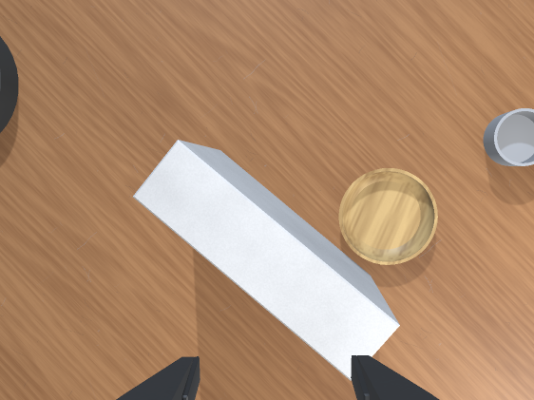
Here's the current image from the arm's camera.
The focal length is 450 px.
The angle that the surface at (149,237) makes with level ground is 0 deg.
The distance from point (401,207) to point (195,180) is 5.5 inches.
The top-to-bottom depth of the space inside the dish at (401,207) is 0.3 inches.
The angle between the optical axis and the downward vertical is 6 deg.
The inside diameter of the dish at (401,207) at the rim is 2.1 inches.
